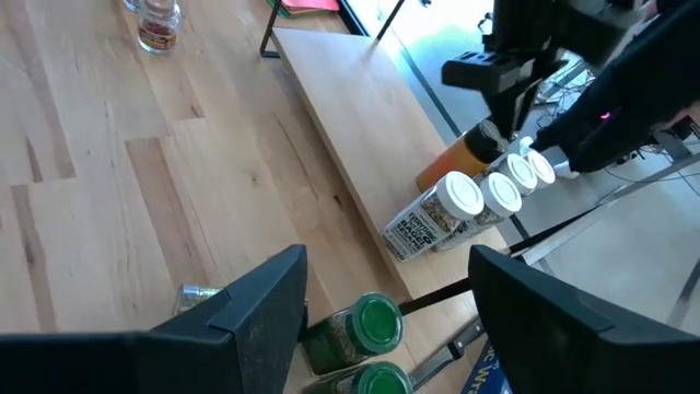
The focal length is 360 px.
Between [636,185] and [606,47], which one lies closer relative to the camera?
[606,47]

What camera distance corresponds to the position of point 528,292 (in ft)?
0.246

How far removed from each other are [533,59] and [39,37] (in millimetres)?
482

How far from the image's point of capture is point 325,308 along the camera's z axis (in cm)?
36.2

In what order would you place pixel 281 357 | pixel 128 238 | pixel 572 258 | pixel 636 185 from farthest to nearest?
pixel 636 185 > pixel 572 258 > pixel 128 238 > pixel 281 357

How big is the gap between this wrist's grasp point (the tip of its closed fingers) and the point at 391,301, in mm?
178

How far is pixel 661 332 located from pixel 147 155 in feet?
1.297

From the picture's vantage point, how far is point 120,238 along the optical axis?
0.303 m

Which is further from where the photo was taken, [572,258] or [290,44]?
[572,258]

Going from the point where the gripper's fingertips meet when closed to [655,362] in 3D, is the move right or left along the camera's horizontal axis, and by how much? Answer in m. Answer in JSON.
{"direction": "right", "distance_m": 0.030}

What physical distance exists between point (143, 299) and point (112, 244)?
5.5cm

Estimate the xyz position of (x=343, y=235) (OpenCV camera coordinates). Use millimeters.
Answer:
(-14, 43, 418)

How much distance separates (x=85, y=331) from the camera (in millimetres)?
261

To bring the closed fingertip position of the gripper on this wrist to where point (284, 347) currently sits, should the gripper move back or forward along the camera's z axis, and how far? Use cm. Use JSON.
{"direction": "back", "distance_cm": 2.5}

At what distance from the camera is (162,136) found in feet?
1.207

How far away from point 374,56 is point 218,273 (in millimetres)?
407

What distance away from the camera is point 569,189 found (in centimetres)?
258.2

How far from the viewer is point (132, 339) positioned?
3.6 cm

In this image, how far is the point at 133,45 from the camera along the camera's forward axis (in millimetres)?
406

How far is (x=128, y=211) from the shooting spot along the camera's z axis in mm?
316

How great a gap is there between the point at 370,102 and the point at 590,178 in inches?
117.56

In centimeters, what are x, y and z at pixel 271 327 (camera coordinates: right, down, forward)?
(-1.8, 2.7, 7.5)

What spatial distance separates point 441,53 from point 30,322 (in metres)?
2.835

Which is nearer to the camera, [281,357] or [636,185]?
[281,357]

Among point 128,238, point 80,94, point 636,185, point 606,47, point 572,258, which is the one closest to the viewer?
point 606,47

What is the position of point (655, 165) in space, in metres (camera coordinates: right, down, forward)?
(2.586, -0.286, 3.027)

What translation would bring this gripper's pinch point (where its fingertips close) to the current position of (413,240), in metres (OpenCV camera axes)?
(0.047, 0.022, 0.243)
